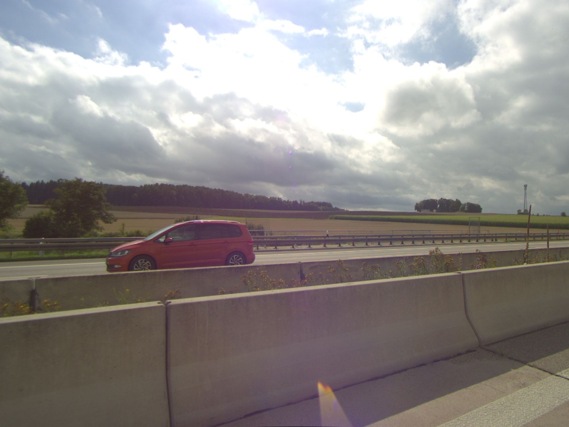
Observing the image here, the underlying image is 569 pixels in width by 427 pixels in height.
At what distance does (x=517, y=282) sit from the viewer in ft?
15.8

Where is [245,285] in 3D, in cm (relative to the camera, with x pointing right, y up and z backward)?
(-56, -100, -512)

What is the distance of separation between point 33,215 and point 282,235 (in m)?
48.9

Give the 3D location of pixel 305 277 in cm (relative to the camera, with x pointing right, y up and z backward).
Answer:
(35, -101, -572)

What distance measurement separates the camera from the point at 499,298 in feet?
15.2

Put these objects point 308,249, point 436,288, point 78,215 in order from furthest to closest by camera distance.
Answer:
point 78,215, point 308,249, point 436,288

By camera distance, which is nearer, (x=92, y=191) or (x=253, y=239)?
(x=253, y=239)

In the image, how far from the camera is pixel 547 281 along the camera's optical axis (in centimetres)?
532

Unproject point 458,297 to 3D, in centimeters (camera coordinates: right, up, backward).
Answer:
(214, -99, -421)

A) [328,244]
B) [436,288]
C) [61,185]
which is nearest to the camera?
[436,288]

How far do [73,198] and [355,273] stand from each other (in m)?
35.6

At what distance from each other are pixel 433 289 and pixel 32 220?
2193 inches

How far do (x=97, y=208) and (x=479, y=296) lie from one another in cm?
3859

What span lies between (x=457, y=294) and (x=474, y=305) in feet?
1.01

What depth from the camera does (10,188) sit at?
37.0m

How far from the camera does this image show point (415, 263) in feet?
20.7

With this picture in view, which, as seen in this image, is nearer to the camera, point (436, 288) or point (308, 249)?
point (436, 288)

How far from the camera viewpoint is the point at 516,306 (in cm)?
470

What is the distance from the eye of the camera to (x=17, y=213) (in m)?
38.2

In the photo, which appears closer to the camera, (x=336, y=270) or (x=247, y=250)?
(x=336, y=270)

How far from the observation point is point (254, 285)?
5.25 meters

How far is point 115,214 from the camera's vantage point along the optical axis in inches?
1500

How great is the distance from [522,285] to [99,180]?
41.1 meters
